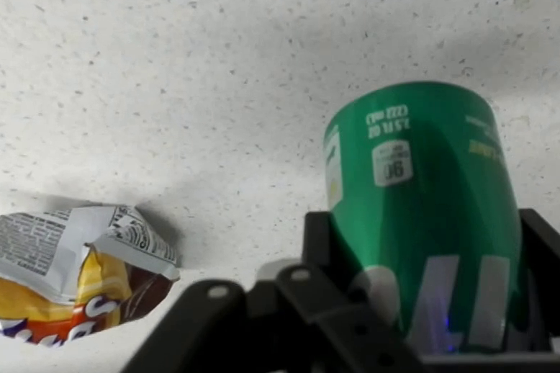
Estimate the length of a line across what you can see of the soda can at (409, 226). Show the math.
Real size ≈ 4.8 cm
Endpoints: (343, 243), (514, 200)
Size in the image = √((514 − 343)² + (243 − 200)²) = 176 px
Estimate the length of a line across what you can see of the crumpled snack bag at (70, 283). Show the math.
Real size ≈ 7.1 cm
Endpoints: (46, 212), (88, 335)
Size in the image = √((88 − 46)² + (335 − 212)²) = 130 px
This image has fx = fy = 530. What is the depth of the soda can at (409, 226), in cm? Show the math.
Depth = focal length × real size ÷ size in the image = 530 × 4.8 ÷ 176 = 14.5 cm
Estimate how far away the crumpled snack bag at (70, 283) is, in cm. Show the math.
Depth = focal length × real size ÷ size in the image = 530 × 7.1 ÷ 130 = 28.9 cm
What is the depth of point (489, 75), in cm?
26.4
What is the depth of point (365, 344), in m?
0.09
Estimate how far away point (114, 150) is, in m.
0.28
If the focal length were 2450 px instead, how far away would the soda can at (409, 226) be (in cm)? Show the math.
Depth = focal length × real size ÷ size in the image = 2450 × 4.8 ÷ 176 = 66.8 cm
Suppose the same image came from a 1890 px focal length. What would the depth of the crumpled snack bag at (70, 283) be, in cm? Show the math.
Depth = focal length × real size ÷ size in the image = 1890 × 7.1 ÷ 130 = 103.2 cm
